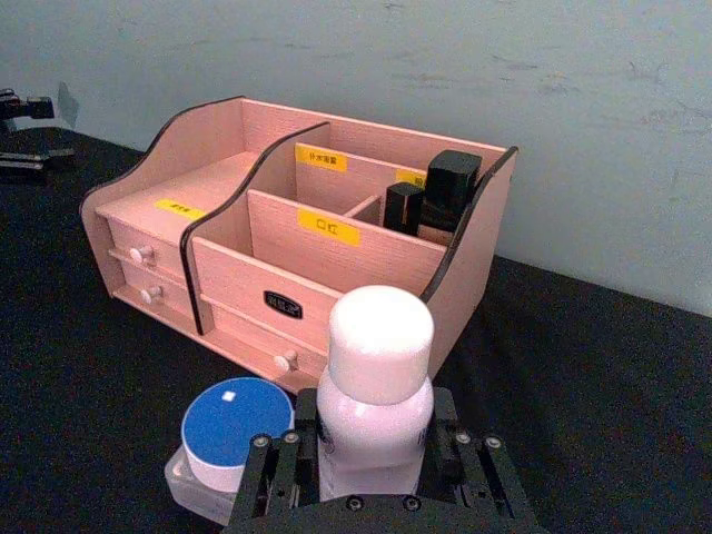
(1) Depth estimate for the spot at [577, 258], please. Use a full sentence.
Solution: Relative to the camera, the spot at [577, 258] sits at a depth of 434 millimetres.
(2) Depth of the spot at [318, 131] from the viewer? Use a full sentence.
Solution: The camera is separated from the spot at [318, 131] by 382 millimetres.
(3) i need the depth for the spot at [210, 169]
Use a full sentence.
Solution: In this image, the depth of the spot at [210, 169] is roughly 417 millimetres.
(4) Is the spot at [256, 28] nearer to the camera than the bottle @ [377, 379], or the other way round? Use a full sentence.
Solution: Comparing how far the bottle @ [377, 379] and the spot at [256, 28] are from the camera, the nearer is the bottle @ [377, 379].
(5) What is the distance between the camera and the spot at [91, 274]? Use a full sentence.
Solution: Looking through the camera, the spot at [91, 274] is about 412 millimetres away.
(6) If I'm looking through this camera, how far away is the spot at [46, 108]? Use a full sentence.
Solution: The image puts the spot at [46, 108] at a depth of 391 millimetres.
